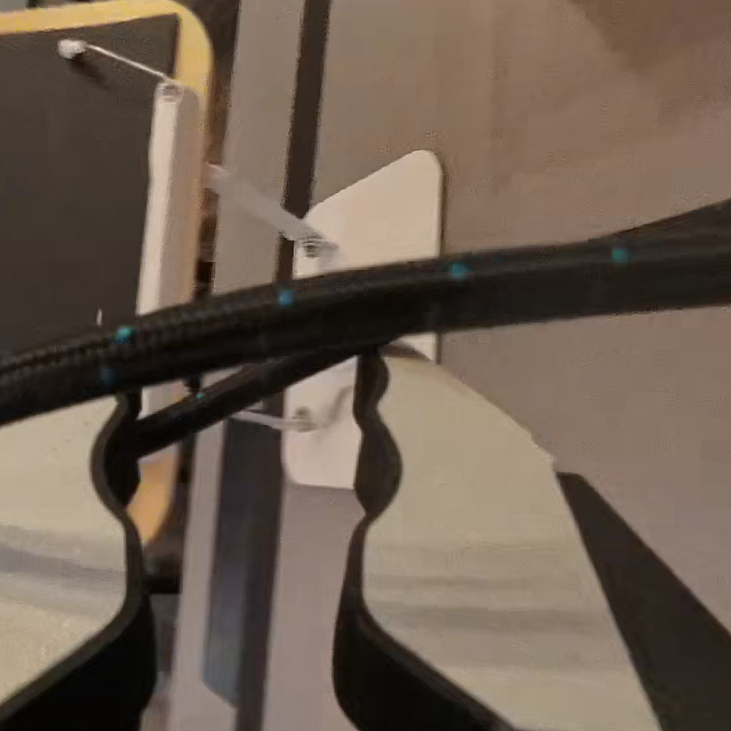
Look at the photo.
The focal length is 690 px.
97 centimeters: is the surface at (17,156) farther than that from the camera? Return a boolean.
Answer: false
